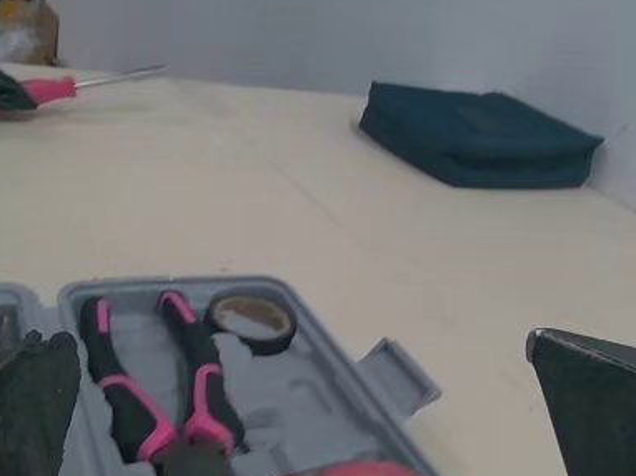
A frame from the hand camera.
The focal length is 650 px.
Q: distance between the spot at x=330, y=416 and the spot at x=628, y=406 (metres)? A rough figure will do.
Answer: 0.20 metres
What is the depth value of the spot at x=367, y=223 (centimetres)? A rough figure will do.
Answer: 51 centimetres
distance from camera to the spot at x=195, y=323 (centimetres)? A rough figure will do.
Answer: 29 centimetres
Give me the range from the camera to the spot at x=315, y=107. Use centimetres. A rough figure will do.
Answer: 80 centimetres
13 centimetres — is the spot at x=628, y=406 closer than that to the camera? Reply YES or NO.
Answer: YES
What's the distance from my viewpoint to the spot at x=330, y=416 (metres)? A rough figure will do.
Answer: 0.27 metres
